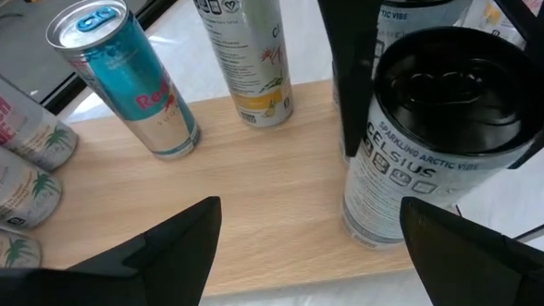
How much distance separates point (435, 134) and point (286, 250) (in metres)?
0.163

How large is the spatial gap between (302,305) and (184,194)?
0.141 metres

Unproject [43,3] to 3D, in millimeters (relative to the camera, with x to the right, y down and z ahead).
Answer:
(-1799, -1183, 2416)

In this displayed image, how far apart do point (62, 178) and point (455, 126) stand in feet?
1.105

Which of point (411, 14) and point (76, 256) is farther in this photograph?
point (76, 256)

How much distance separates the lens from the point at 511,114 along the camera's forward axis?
0.316 feet

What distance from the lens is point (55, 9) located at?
92.19 inches

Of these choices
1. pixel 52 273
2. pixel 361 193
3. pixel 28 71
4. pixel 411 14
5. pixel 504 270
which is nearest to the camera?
pixel 52 273

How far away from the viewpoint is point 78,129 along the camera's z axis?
0.332 meters

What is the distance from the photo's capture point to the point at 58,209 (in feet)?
0.921

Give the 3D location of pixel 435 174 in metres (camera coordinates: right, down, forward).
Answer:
(0.058, 0.008, 0.105)

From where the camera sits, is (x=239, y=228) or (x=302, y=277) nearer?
(x=302, y=277)

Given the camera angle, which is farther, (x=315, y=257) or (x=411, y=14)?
(x=315, y=257)

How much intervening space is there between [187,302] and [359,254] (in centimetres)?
17.2

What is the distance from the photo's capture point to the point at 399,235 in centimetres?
17.8

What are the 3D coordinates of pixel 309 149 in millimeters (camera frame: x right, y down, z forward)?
(35, -3, 275)

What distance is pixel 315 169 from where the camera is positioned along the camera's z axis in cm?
26.3

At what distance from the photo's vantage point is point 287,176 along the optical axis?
0.264 m

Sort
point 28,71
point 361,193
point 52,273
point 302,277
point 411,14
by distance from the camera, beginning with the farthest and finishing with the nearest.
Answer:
point 28,71, point 302,277, point 361,193, point 411,14, point 52,273

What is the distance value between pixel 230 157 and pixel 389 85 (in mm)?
197

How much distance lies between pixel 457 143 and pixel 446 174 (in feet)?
0.044

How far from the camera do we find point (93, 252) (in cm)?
25.4

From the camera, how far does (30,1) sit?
2.463 m
